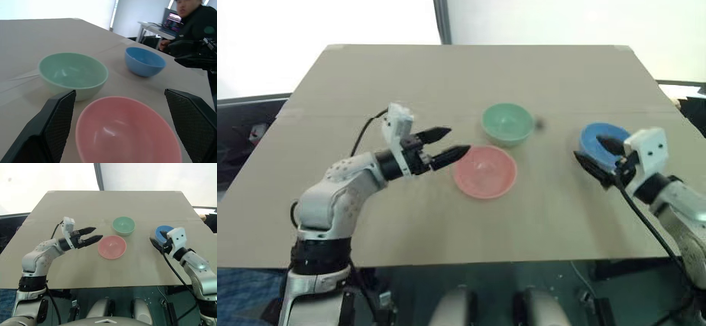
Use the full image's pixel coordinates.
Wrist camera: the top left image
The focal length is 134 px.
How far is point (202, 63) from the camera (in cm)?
26.8
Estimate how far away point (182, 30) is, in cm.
94.5
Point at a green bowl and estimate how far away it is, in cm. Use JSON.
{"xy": [73, 73], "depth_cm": 31.8}
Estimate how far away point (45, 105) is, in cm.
7.3
